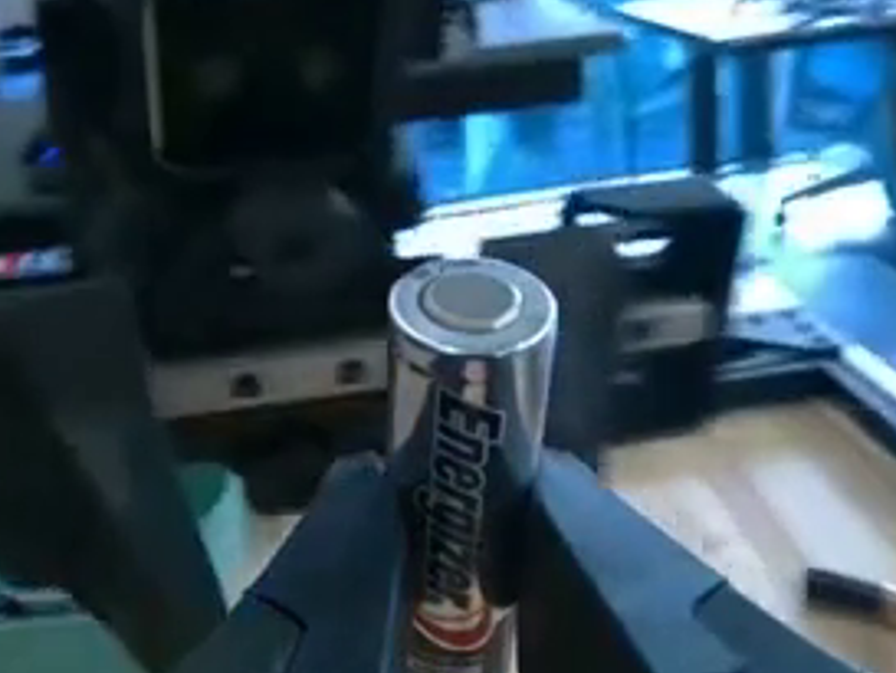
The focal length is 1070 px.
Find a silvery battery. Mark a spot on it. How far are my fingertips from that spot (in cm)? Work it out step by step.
Where the fingertips would meet: pixel (458, 499), depth ≈ 10.9 cm
Silvery battery: pixel (470, 306), depth ≈ 9.1 cm
Forward = object depth - fingertip depth = 9.1 - 10.9 = -1.8 cm
Right of the fingertips ≈ -0.1 cm
Down from the fingertips ≈ -1.9 cm
Total distance = √(forward² + right² + down²) = √((-1.8)² + (-0.1)² + (-1.9)²) = 2.6 cm
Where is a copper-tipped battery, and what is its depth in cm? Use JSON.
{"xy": [884, 602], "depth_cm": 41.5}
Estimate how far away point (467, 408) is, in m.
0.090
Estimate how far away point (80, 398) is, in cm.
16.3
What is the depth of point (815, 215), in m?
3.230
